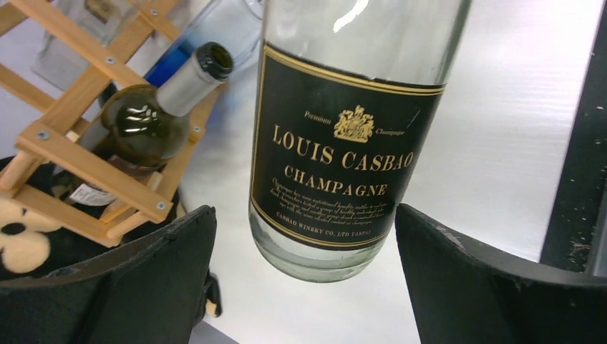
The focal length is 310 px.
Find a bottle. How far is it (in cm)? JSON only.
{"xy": [357, 57], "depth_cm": 10.7}
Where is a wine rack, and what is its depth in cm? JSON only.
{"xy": [47, 140], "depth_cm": 23.7}
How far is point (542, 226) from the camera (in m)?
0.26
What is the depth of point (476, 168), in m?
0.28
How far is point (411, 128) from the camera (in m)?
0.12
